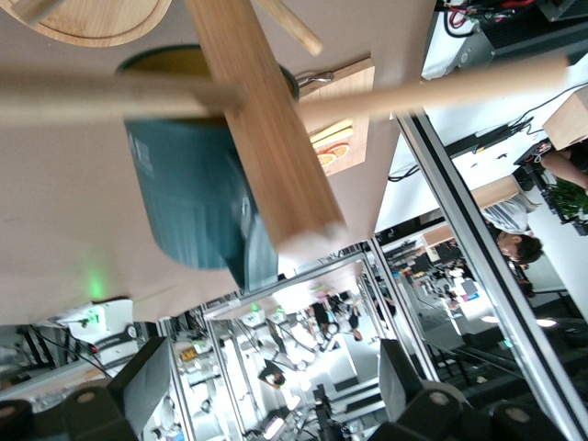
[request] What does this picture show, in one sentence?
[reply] An upside-down wide-angle view from a gripper shows a wooden rack with round pegs and a teal container on a table, with a busy room of metal frames and people behind.
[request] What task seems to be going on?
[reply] The gripper seems to be working with a wooden peg rack, perhaps to hang or remove a cup.
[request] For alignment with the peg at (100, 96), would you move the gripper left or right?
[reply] left
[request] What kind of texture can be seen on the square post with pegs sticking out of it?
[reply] Light brown wood grain
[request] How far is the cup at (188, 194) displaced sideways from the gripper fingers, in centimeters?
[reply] left by 3.2
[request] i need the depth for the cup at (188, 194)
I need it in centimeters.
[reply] 13.8
